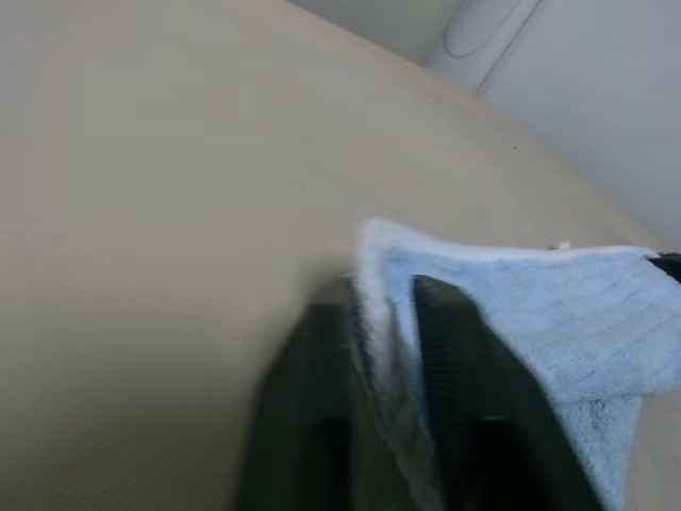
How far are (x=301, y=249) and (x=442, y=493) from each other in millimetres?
80

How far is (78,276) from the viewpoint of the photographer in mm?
92

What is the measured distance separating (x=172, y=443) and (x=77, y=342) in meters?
0.029

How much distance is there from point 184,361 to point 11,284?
1.50 inches

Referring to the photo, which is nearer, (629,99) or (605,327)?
(605,327)

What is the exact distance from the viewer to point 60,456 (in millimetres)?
67

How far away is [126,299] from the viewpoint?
9.3cm

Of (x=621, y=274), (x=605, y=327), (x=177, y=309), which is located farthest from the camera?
(x=621, y=274)

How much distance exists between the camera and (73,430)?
70 mm

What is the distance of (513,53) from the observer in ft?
3.340

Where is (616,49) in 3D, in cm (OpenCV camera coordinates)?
(58.6, -44.2, 87.9)

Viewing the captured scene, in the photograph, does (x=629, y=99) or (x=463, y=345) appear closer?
(x=463, y=345)

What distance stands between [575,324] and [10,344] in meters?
0.152

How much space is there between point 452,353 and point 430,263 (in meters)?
0.057

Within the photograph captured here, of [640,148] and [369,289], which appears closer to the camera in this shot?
[369,289]

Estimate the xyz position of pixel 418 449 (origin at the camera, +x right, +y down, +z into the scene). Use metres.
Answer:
(0.014, 0.035, 0.076)

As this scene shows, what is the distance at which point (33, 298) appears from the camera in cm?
8.4

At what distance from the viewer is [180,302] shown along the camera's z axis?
0.098m

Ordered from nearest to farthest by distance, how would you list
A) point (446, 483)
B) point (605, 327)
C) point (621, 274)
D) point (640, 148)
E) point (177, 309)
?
point (446, 483)
point (177, 309)
point (605, 327)
point (621, 274)
point (640, 148)

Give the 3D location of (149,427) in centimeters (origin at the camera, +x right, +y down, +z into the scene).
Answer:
(-3.4, 3.0, 7.4)

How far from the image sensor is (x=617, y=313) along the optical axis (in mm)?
159

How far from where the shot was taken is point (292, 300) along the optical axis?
0.361 feet

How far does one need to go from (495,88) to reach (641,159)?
0.376m
